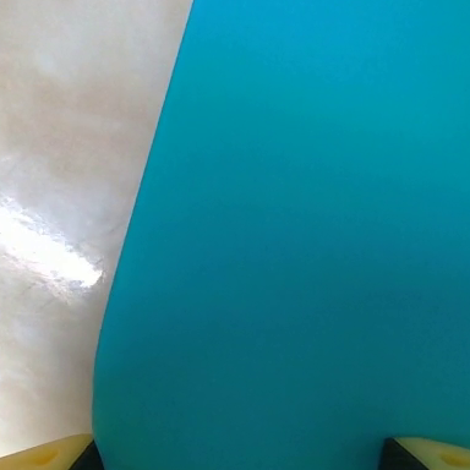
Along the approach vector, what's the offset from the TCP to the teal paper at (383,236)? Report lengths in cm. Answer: 0.6
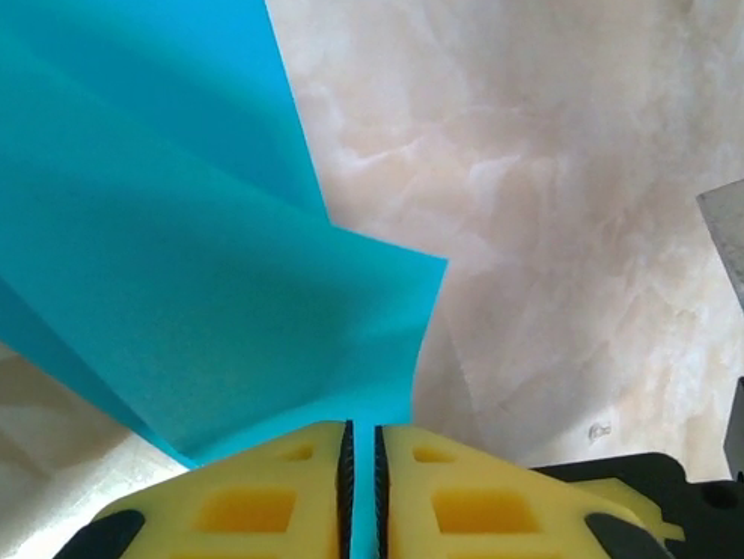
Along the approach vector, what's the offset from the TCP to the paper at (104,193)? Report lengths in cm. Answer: 1.6
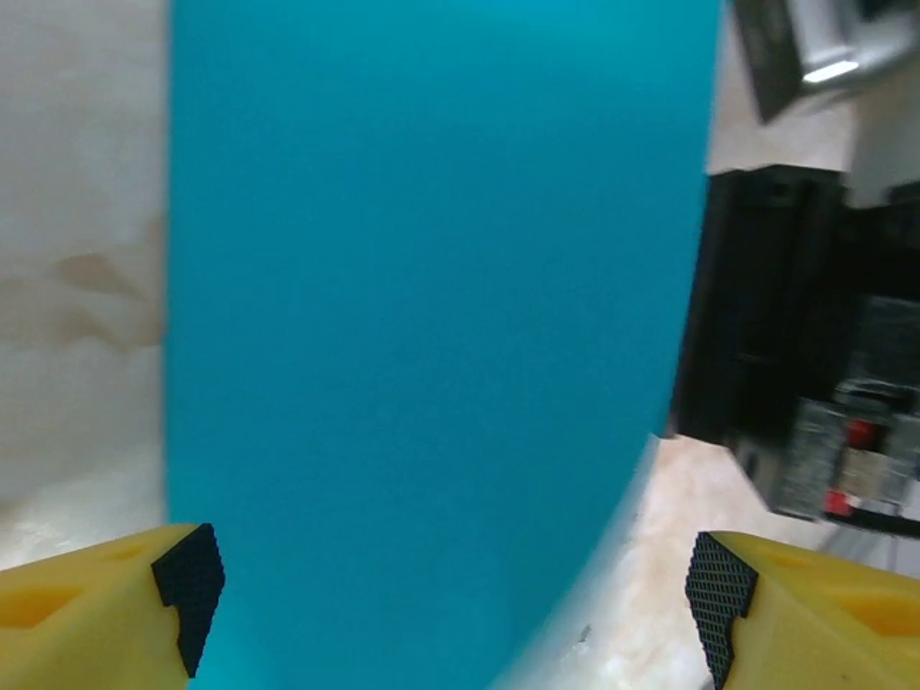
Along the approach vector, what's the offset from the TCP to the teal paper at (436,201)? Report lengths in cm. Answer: 8.6
